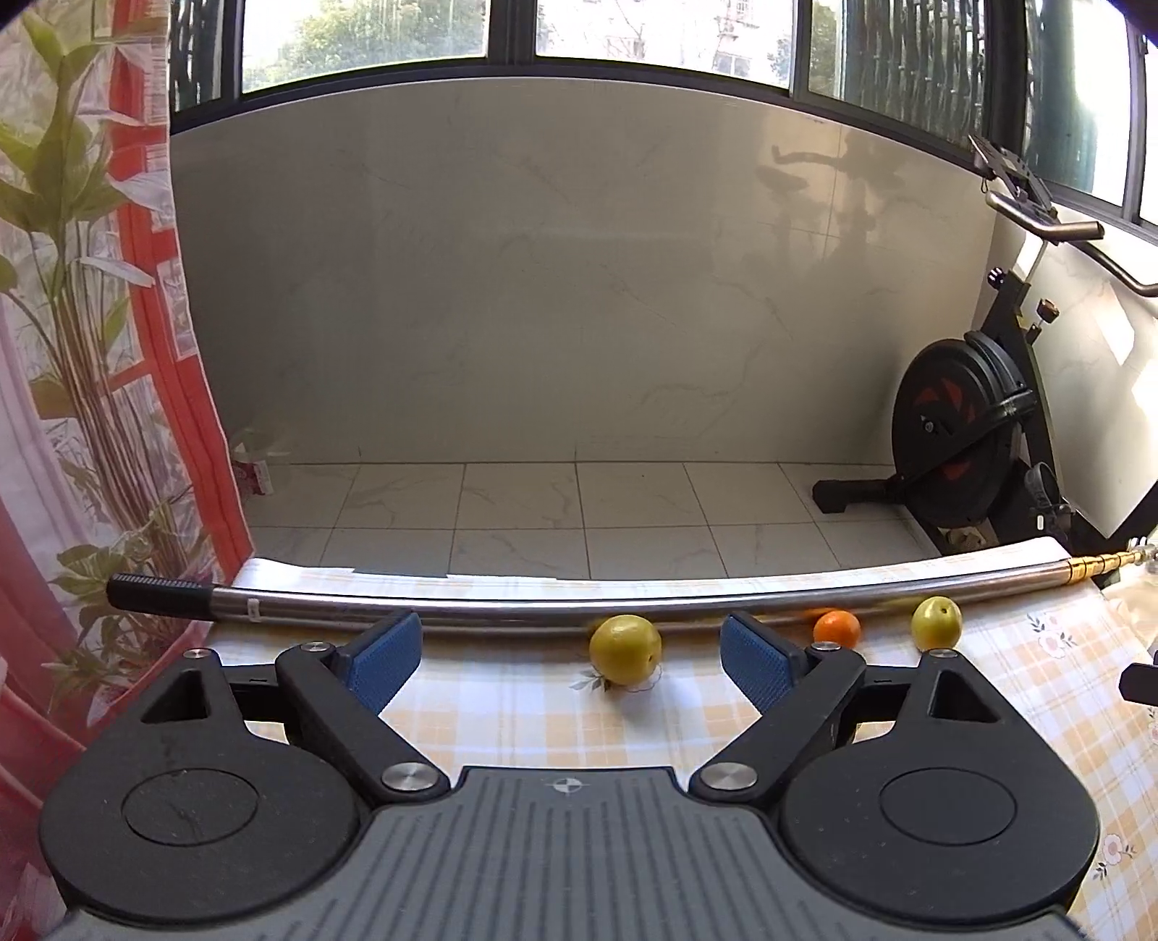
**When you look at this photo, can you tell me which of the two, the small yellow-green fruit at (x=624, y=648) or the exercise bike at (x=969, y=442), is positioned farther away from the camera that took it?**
The exercise bike is further away.

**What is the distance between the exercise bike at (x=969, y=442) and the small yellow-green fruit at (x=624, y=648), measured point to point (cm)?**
Roughly 111.6 cm in a straight line.

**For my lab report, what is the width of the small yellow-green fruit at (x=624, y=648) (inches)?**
My estimate is 1.9 in.

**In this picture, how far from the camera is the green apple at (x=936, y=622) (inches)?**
Close to 13.9 in.

